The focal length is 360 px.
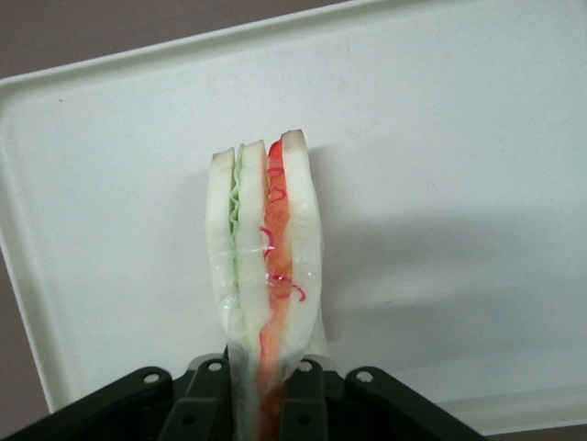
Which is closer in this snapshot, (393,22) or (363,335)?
(393,22)

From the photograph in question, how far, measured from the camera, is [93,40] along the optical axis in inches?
8.46

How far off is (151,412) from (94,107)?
0.625 feet

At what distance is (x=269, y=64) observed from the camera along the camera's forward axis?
210mm

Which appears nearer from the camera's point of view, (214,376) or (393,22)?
(214,376)

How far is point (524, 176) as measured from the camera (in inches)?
8.30

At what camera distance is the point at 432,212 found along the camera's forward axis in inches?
8.51

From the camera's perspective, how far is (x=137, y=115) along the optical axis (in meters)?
0.218

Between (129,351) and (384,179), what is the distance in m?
0.203

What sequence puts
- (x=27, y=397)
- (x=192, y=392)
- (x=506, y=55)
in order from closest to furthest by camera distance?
1. (x=192, y=392)
2. (x=506, y=55)
3. (x=27, y=397)

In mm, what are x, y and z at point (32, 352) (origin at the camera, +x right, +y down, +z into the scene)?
(-182, 88, 244)

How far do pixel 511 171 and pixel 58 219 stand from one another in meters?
0.285

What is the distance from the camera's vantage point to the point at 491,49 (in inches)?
7.97

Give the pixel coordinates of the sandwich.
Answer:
(267, 277)

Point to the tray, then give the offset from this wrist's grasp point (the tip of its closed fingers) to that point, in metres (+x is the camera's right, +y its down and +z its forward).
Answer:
[458,138], offset (0.108, -0.104, 0.046)

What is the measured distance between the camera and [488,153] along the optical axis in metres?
0.210

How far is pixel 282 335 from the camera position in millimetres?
128

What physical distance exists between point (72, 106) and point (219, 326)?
0.166 metres

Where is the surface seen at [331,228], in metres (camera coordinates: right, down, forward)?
(0.022, 0.002, 0.220)
